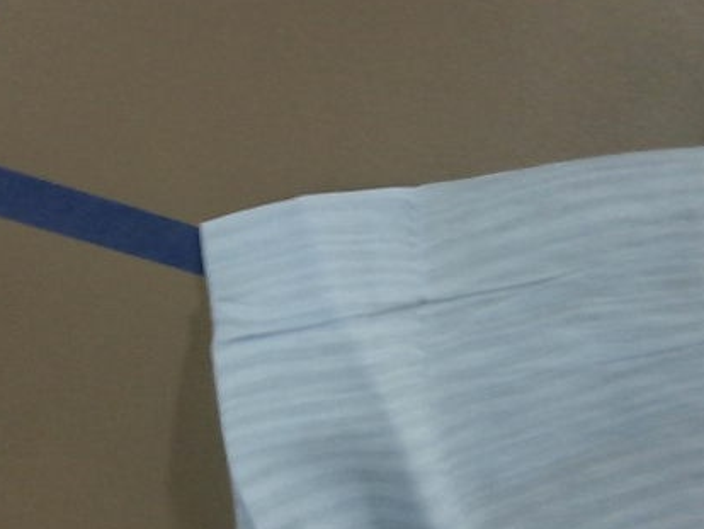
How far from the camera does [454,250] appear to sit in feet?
0.640

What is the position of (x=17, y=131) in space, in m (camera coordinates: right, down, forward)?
(-0.073, -0.029, 0.170)

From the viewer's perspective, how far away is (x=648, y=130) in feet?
0.707

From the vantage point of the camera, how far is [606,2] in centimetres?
21.6

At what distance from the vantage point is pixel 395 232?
0.631ft

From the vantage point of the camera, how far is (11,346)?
0.546ft

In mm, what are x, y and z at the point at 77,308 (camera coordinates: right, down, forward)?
(-60, 10, 171)

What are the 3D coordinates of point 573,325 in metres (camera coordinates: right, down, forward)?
(0.055, 0.015, 0.198)

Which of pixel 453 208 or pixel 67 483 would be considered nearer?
pixel 67 483

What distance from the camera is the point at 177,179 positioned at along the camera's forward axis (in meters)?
0.179

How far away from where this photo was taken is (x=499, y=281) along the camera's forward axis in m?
0.196

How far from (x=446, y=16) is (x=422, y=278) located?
67mm

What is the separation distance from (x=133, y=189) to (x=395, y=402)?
0.253 feet

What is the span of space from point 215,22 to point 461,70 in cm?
6.3

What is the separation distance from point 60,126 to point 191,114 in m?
0.029

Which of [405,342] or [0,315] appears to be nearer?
[0,315]

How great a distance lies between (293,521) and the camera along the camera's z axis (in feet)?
0.572

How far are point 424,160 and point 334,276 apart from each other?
0.038 meters

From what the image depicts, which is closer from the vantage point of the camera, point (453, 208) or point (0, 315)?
point (0, 315)

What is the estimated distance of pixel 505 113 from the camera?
0.204m
